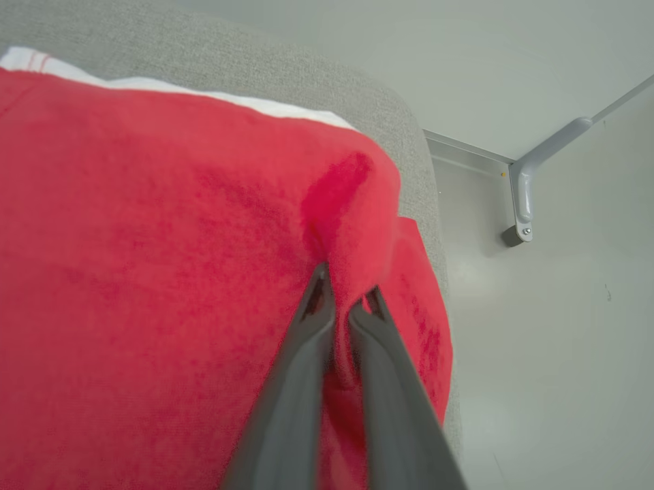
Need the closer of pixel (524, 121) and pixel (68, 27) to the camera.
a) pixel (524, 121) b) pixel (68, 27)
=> b
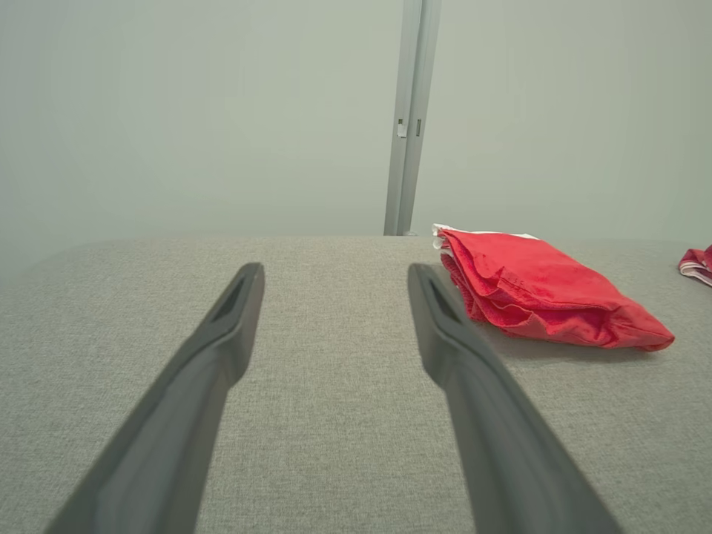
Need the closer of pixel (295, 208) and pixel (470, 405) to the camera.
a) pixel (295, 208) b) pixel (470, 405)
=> b
